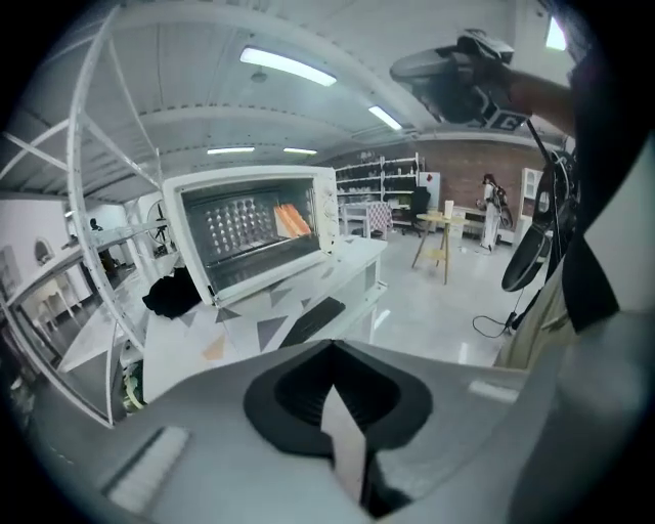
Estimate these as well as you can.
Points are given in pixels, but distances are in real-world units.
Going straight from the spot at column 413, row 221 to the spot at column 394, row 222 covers 0.71 m.
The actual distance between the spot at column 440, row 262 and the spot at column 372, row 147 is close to 4.16 m.
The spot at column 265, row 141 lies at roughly 3.67 m from the camera.
